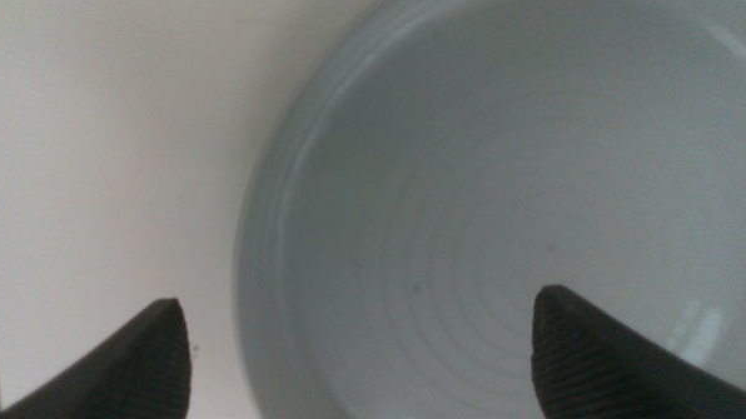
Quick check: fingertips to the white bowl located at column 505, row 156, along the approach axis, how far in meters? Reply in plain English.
About 0.059 m, forward only.

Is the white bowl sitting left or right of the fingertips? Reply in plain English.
My answer: right.

